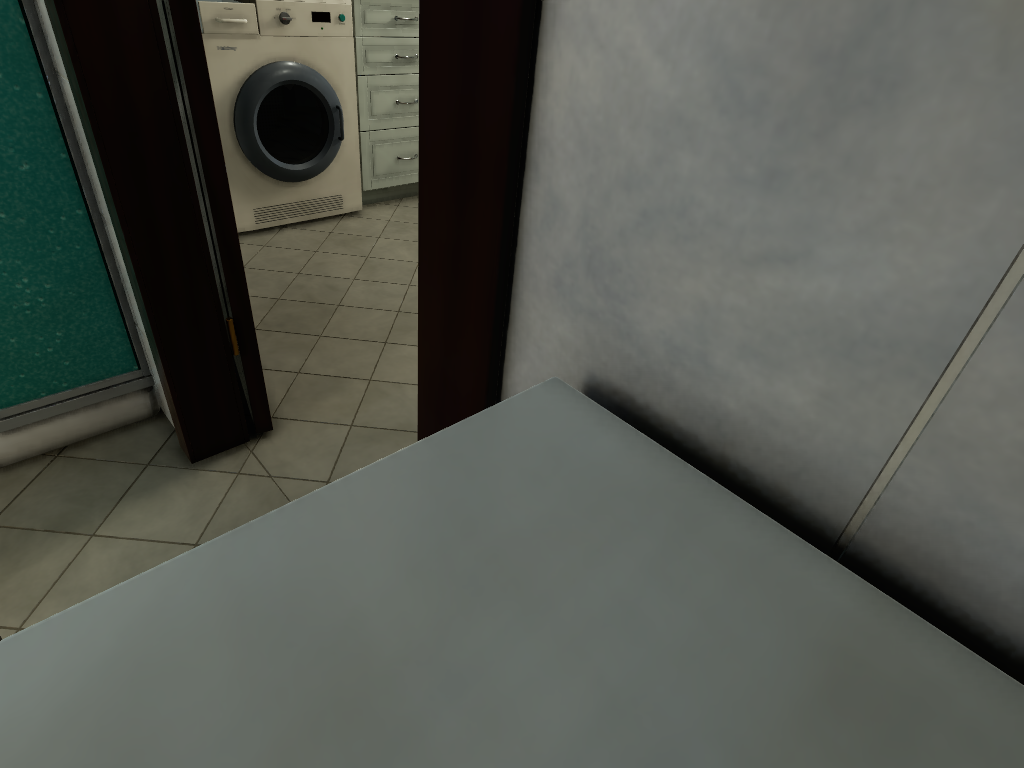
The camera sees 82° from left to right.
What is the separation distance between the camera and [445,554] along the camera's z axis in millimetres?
200

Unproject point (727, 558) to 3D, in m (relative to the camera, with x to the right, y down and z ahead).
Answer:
(0.077, 0.062, 0.211)

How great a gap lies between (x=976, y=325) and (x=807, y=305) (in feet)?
0.165

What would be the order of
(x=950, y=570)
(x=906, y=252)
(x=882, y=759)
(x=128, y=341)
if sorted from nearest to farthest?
(x=882, y=759) < (x=906, y=252) < (x=950, y=570) < (x=128, y=341)

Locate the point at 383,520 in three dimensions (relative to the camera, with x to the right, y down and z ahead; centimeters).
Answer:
(-4.6, 4.8, 21.0)

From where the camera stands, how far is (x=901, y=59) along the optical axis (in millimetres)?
173

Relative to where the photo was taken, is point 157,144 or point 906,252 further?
point 157,144

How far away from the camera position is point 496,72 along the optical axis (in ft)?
0.898

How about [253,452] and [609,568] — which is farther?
[253,452]

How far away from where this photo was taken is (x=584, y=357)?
312mm

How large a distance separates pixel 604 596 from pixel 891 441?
0.385 feet

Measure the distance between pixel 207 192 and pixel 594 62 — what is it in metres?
1.084

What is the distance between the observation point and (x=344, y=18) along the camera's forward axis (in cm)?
227.0

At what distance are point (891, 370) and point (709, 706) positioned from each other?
0.127 metres

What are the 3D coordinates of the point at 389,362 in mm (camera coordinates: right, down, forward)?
(-369, -65, 1782)

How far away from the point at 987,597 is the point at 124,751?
26.7 centimetres

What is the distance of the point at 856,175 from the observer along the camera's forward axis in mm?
191

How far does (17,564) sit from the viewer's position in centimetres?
112.0

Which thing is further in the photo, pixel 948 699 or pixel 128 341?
pixel 128 341

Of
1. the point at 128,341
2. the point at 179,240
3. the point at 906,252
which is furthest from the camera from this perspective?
the point at 128,341

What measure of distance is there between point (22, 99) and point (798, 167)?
1345 mm

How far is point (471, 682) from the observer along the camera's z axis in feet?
0.545

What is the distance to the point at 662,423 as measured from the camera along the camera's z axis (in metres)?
0.288
